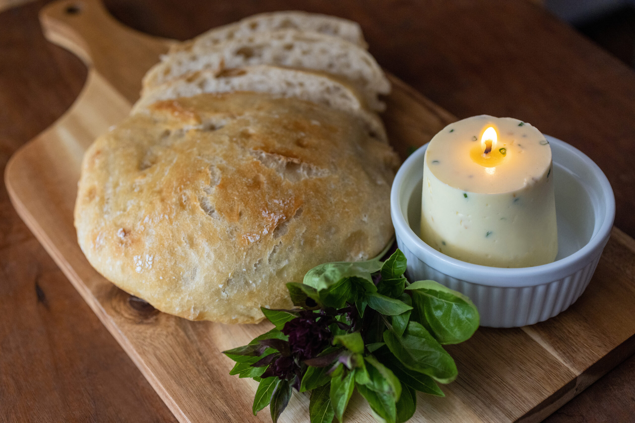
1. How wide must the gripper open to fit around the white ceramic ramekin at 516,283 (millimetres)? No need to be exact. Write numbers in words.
Ninety-two millimetres
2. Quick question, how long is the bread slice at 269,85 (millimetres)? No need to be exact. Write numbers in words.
One hundred thirty-two millimetres
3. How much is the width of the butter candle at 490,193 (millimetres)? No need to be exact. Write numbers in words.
Sixty millimetres
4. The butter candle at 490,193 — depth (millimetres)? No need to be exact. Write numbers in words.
Three hundred fifty-six millimetres
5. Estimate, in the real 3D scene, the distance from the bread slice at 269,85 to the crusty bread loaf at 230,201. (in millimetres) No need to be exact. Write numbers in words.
One hundred seven millimetres
